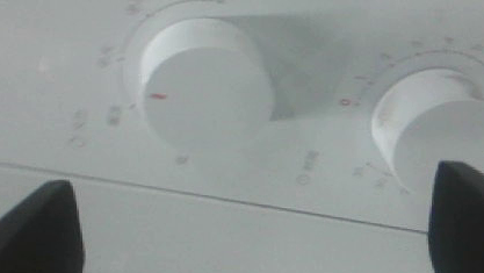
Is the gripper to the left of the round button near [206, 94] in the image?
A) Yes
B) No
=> B
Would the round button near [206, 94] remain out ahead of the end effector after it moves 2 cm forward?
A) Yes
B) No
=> A
